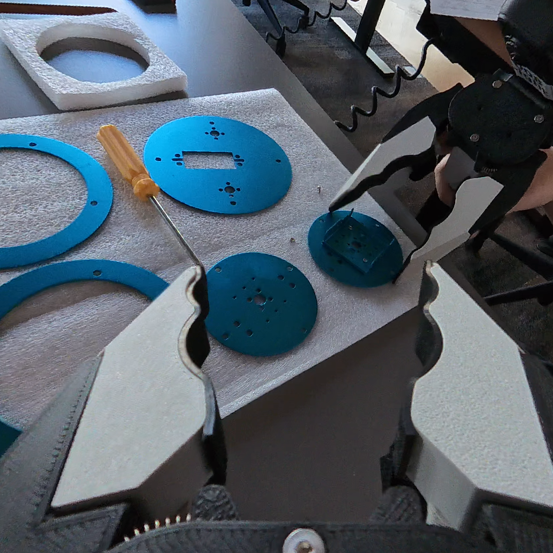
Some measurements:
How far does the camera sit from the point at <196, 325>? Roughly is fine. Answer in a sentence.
The distance between the lens and the point at <196, 325> is 10 cm.
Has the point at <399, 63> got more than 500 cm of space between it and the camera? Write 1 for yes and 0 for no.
0
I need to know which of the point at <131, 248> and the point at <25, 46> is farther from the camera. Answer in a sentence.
When the point at <131, 248> and the point at <25, 46> are compared by camera distance, the farther is the point at <25, 46>.
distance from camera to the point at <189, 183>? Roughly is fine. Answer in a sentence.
The depth of the point at <189, 183> is 30 cm.
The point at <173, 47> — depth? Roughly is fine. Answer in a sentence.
The estimated depth of the point at <173, 47> from the camera is 42 cm.
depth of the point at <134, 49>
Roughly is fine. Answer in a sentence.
Judging by eye, the point at <134, 49> is 40 cm from the camera.
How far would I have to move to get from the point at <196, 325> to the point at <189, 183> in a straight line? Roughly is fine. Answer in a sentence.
A string stretched from the point at <196, 325> to the point at <189, 183> would measure 22 cm.
